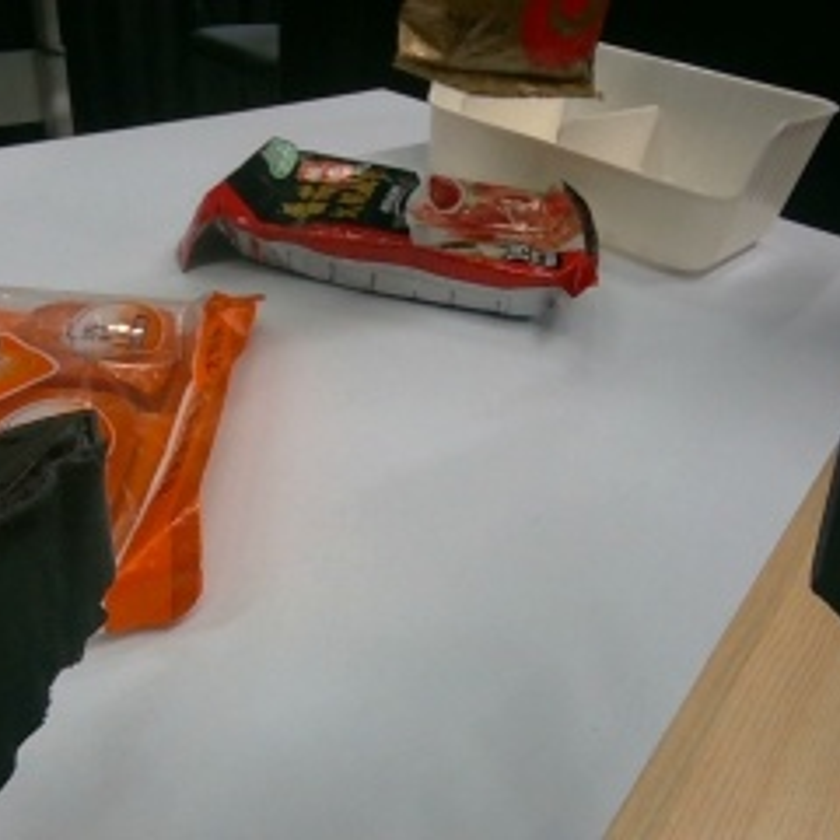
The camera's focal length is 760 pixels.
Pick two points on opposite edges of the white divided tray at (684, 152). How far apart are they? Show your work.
Physical span ≈ 23.1 cm
Edges: (431, 104), (787, 193)
Span in the image = √((787 - 431)² + (193 - 104)²) = 367 px
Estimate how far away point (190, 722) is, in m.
0.183
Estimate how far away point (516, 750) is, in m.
0.188
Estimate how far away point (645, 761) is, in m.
0.191
